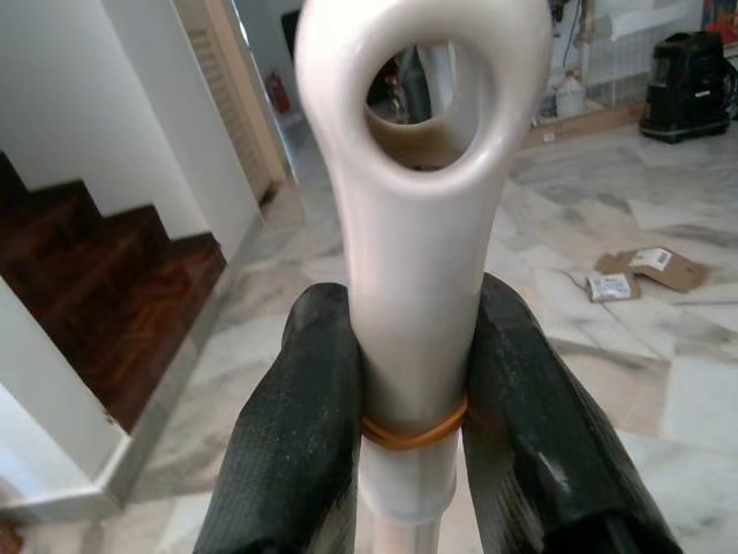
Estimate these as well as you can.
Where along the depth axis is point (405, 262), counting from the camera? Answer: That's 2.5 in.
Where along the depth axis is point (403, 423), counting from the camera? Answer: That's 3.2 in.
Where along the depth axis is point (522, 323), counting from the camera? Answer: That's 3.1 in.
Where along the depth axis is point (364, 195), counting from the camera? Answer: That's 2.4 in.
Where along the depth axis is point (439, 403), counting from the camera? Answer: That's 3.2 in.
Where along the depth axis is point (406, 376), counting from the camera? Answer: That's 3.0 in.
